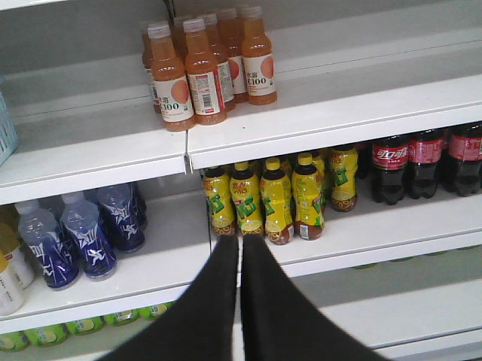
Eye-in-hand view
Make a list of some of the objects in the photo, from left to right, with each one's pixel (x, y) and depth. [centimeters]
- blue bottle: [40, 229], 76.1 cm
- green bottle: [53, 335], 98.4 cm
- blue bottle: [80, 217], 77.0 cm
- green bottle: [82, 326], 99.6 cm
- blue bottle: [117, 201], 84.5 cm
- green bottle: [122, 318], 101.9 cm
- orange sauce bottle: [147, 57], 80.1 cm
- orange sauce bottle: [168, 69], 69.3 cm
- orange sauce bottle: [178, 37], 71.7 cm
- orange sauce bottle: [201, 64], 70.3 cm
- orange sauce bottle: [217, 47], 74.2 cm
- orange sauce bottle: [230, 29], 78.1 cm
- yellow bottle: [244, 186], 80.2 cm
- orange sauce bottle: [258, 59], 77.2 cm
- yellow bottle: [275, 185], 78.1 cm
- dark cola bottle: [389, 155], 85.7 cm
- dark cola bottle: [425, 147], 85.2 cm
- dark cola bottle: [462, 172], 88.8 cm

